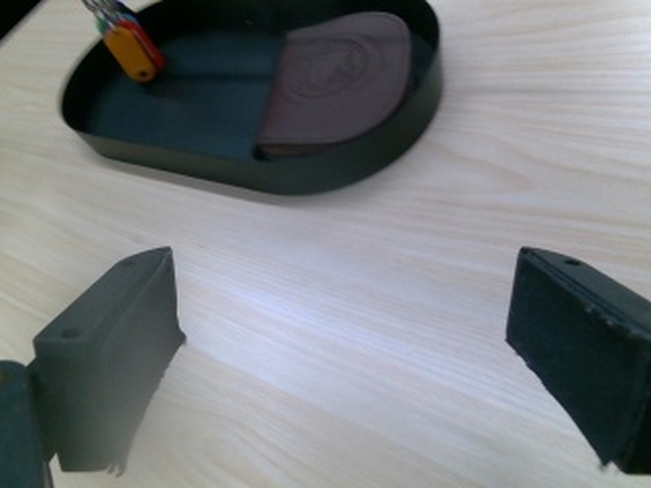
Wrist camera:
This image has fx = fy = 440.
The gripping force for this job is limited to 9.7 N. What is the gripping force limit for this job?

9.7 N

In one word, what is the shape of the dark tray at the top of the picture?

Oval

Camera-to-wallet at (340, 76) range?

24.9 centimetres

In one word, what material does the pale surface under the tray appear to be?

Wood

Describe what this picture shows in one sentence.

Two dark gripper fingers are spread above a pale wood-grain surface, with a dark tray beyond them holding a brown wallet-like item and some colourful tags.

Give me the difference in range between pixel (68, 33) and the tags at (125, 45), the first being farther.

13.5 centimetres

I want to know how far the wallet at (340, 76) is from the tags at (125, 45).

18.7 centimetres

